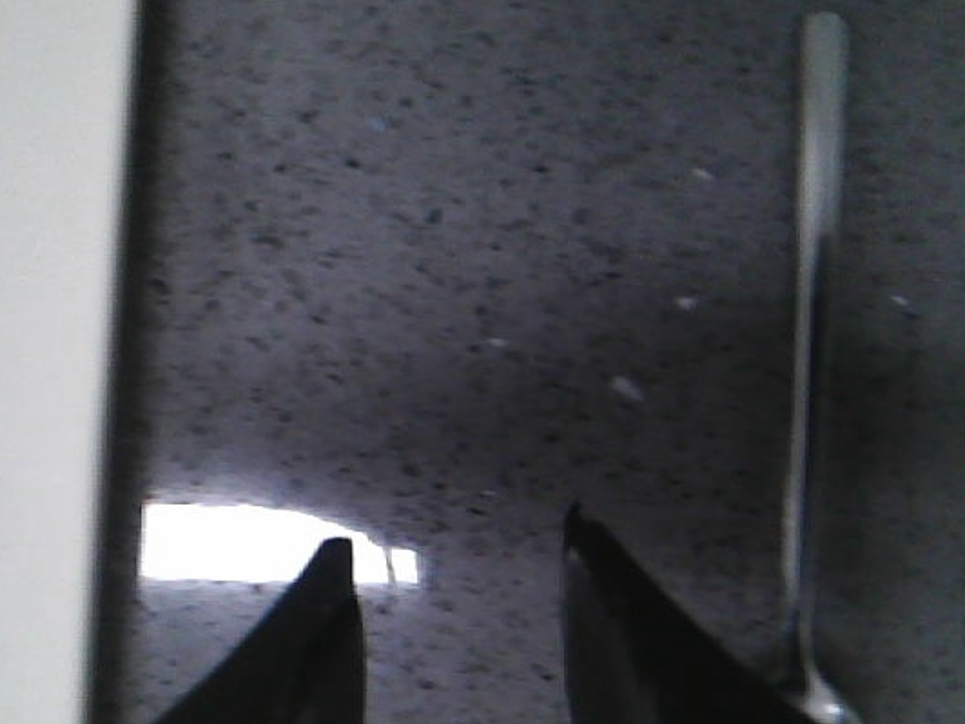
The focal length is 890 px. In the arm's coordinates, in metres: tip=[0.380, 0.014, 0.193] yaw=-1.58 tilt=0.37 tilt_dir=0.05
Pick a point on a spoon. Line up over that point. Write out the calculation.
Spoon: pixel (800, 681)
Where the gripper would land: (474, 499)
Offset right in the image ~ 0.070 m
Offset up in the image ~ -0.041 m
Image right, in the arm's axes = (cos(yaw), sin(yaw)) = (cos(-1.58), sin(-1.58)) = (-0.009, -1.000)
Image up, in the arm's axes = (-sin(yaw), cos(yaw)) = (1.000, -0.009)
Move = offset right * image right + offset up * image up = 0.070 * (-0.009, -1.000) + (-0.041) * (1.000, -0.009) = (-0.042, -0.070) m
Goal = tip + move = (0.380, 0.014) + (-0.042, -0.070) = (0.338, -0.056) m
Length of the move = sqrt((-0.042)**2 + (-0.070)**2) = 0.082 m
Lined up before moving (within 0.02 m)? 0.082 >= 0.02, so no
